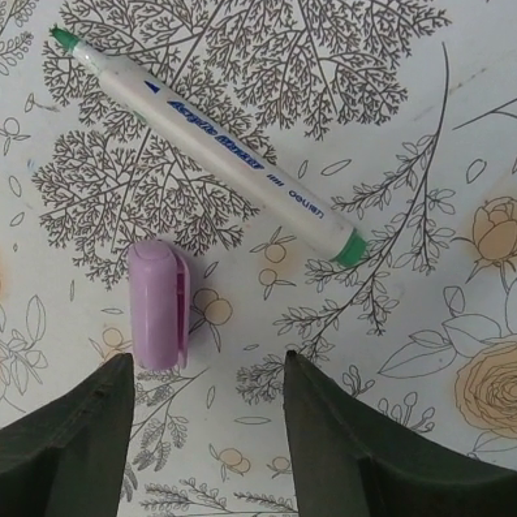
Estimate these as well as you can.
Before I do anything, I need to know how wide the slim white pen is. Answer in centimetres. From the image, the width of the slim white pen is estimated at 1.2 centimetres.
Depth of the slim white pen from the viewer, in centimetres? The slim white pen is at a depth of 14.9 centimetres.
So how far away from us is the lilac pen cap in this picture, in centimetres? By my estimate, the lilac pen cap is 16.5 centimetres from the camera.
Longest visible extent of the slim white pen, in centimetres? The span of the slim white pen along its longest direction is 11.3 centimetres.
